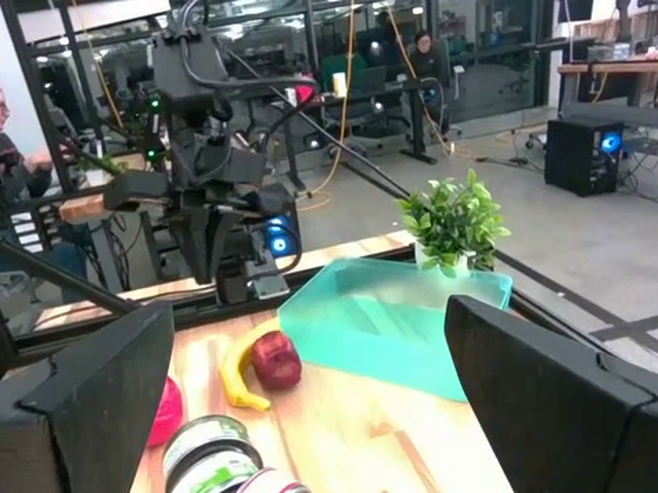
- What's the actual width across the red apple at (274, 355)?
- 5.4 cm.
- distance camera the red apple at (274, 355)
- 52.2 cm.
